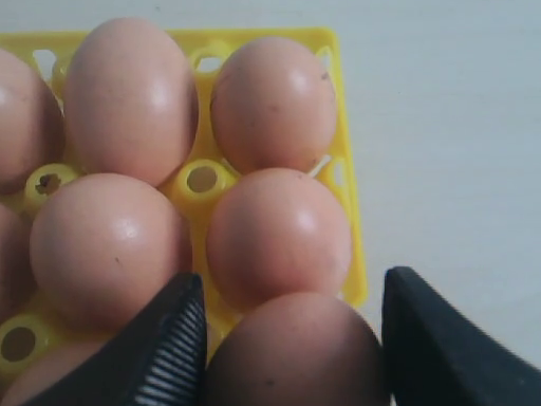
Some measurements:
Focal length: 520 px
What depth would a depth sensor at the camera report for the spot at pixel (x=209, y=395) (centimeters)? Answer in JSON. Answer: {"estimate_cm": 7.3}
please estimate depth for the spot at pixel (x=384, y=364)
(Unit: centimeters) Answer in JSON. Answer: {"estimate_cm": 10.5}
How far is the spot at pixel (x=144, y=2) beyond the spot at pixel (x=245, y=71) as seen from the camera (centimeters)? Answer in JSON. Answer: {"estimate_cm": 10.7}
ok so the spot at pixel (x=481, y=79) and the spot at pixel (x=159, y=238), which one is further away from the camera in this shot
Answer in JSON. Answer: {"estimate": "spot at pixel (x=481, y=79)"}
Camera-to-spot at pixel (x=3, y=366) range (centimeters)? Answer in JSON. Answer: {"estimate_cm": 14.4}
how far is it the spot at pixel (x=3, y=366) to the spot at pixel (x=384, y=364)
(Unit: centimeters) Answer in JSON. Answer: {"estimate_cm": 10.1}
